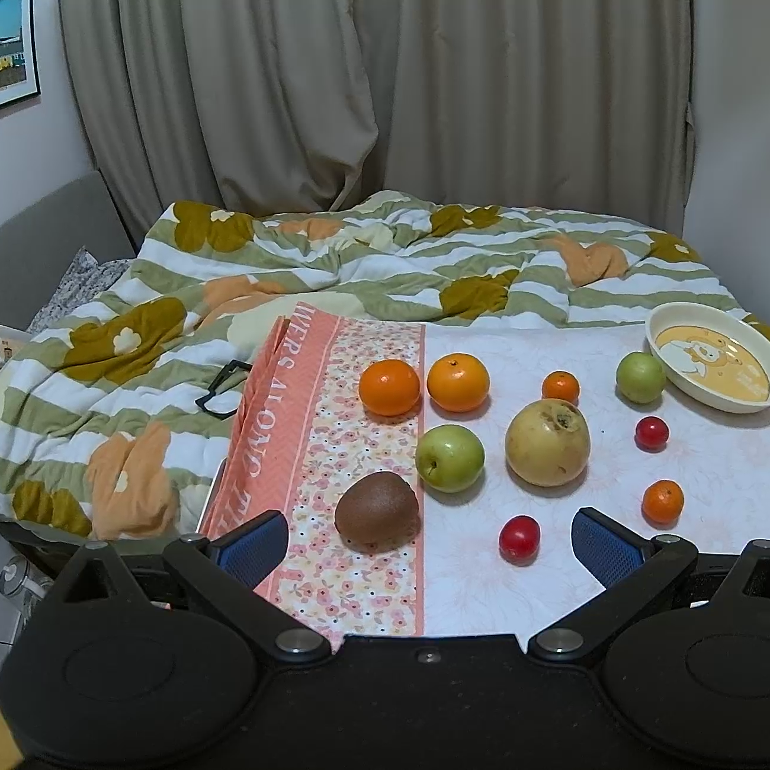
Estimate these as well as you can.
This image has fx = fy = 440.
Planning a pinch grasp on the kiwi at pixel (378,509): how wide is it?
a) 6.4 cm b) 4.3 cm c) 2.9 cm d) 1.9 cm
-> a
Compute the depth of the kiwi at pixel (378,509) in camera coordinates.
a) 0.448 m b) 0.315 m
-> b
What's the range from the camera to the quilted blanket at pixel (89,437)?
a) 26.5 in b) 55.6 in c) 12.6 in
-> a
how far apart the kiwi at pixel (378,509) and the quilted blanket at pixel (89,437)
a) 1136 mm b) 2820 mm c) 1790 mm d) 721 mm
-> d
